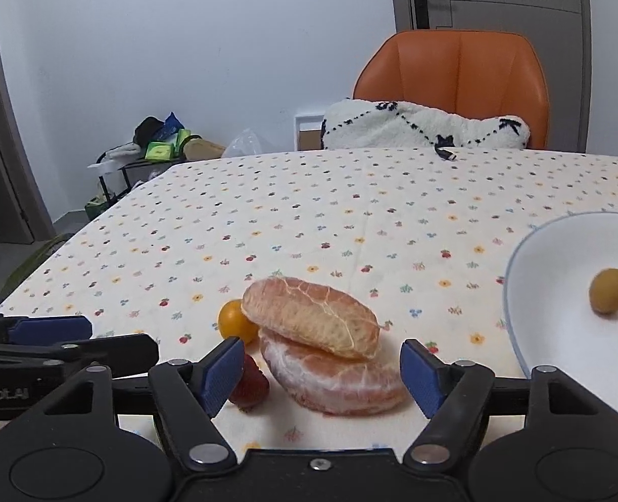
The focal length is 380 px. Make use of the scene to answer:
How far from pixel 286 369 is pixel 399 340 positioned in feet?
0.212

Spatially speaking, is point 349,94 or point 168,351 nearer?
point 168,351

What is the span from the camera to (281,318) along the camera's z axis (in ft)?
0.574

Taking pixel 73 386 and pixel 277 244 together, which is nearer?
pixel 73 386

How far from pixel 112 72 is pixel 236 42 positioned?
2.611 ft

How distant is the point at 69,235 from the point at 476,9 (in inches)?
106.84

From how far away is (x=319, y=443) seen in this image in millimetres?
148

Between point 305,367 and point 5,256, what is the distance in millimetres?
3140

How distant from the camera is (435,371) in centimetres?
9.6

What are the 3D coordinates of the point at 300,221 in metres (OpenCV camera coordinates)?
(-0.007, -0.025, 0.325)

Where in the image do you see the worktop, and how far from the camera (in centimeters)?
(310, 204), 35.2 centimeters

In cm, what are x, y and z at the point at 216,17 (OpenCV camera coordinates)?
(-44.8, -110.2, 150.4)

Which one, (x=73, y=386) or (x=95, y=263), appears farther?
(x=95, y=263)

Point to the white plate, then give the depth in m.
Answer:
[562,244], 0.188 m

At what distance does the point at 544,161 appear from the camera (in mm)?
376

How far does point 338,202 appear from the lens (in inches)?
13.63

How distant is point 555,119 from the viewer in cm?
137.0

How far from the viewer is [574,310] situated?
0.171 m

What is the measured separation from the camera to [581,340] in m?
0.156
